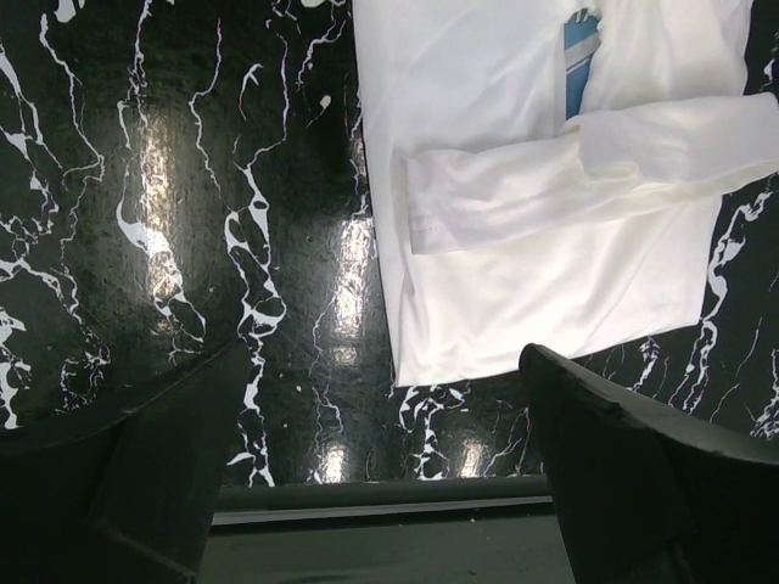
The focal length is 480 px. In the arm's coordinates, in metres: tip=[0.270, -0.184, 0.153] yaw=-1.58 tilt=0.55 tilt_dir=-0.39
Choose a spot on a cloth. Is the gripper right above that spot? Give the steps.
Cloth: at (558, 234)
Going straight down, the gripper lands at: (333, 245)
Offset right in the picture ≈ 0.136 m
Offset up in the picture ≈ 0.007 m
Picture right, in the arm's axes = (cos(yaw), sin(yaw)) = (cos(-1.58), sin(-1.58)) = (-0.009, -1.000)
Picture up, in the arm's axes = (-sin(yaw), cos(yaw)) = (1.000, -0.009)
Move = offset right * picture right + offset up * picture up = 0.136 * (-0.009, -1.000) + 0.007 * (1.000, -0.009) = (0.006, -0.136) m
Target = tip + move = (0.270, -0.184) + (0.006, -0.136) = (0.276, -0.320) m
Distance to move = sqrt(0.006^2 + (-0.136)^2) = 0.136 m
Lined up (within 0.02 m)? 0.136 >= 0.02, so no
